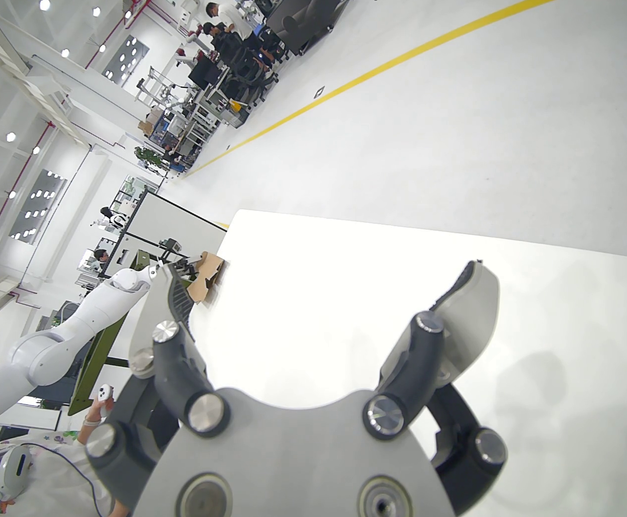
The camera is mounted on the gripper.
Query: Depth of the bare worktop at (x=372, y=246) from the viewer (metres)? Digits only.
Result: 0.361
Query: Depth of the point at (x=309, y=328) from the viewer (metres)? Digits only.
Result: 0.398
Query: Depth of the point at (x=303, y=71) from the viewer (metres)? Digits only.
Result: 2.886
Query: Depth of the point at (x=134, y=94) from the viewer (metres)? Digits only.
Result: 4.625
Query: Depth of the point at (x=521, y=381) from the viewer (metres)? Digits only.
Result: 0.195
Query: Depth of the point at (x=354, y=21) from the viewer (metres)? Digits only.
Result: 2.507
